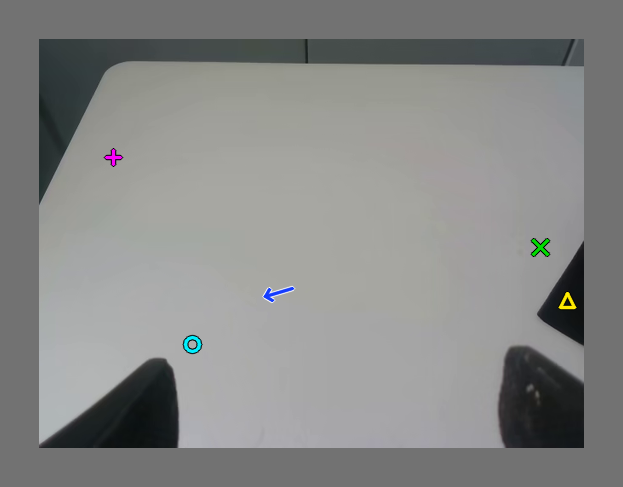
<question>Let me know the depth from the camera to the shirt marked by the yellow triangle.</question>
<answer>Around 15.3 inches.</answer>
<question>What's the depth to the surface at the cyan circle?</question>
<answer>Around 14.7 inches.</answer>
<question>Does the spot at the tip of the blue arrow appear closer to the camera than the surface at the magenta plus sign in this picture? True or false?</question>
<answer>True.</answer>
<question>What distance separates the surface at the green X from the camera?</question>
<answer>Around 17.0 inches.</answer>
